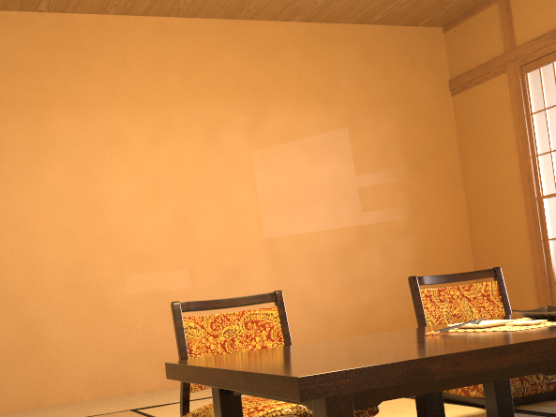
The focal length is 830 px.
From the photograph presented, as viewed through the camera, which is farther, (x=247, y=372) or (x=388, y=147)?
(x=388, y=147)

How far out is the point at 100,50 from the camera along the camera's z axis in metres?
5.52

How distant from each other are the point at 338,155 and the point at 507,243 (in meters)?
1.40

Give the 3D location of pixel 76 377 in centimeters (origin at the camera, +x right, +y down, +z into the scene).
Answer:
(-126, 105, 516)

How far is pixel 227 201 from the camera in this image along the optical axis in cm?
572

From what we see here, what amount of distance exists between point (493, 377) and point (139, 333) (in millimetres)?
3647

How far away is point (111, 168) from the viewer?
17.8ft

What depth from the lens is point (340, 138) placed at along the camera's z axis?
20.2 ft

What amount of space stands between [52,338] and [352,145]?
2.54 m

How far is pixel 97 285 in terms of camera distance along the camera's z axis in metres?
5.29

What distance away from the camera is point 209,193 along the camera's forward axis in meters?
5.68

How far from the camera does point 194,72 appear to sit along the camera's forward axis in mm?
5759

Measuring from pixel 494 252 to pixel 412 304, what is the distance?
0.73 metres

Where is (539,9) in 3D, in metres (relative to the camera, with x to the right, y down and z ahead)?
(1.77, -1.34, 5.65)

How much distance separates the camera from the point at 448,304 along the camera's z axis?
150 inches

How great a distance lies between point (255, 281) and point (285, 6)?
191cm

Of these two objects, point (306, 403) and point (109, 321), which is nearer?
point (306, 403)

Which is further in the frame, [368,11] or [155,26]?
[368,11]

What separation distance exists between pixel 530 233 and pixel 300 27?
2225 mm

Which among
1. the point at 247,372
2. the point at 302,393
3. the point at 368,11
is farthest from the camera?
the point at 368,11

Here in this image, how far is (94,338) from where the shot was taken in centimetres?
524

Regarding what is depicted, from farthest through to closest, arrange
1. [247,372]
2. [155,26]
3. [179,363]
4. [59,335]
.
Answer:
1. [155,26]
2. [59,335]
3. [179,363]
4. [247,372]

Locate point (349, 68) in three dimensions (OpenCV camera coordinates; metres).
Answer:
(0.53, -1.05, 6.26)
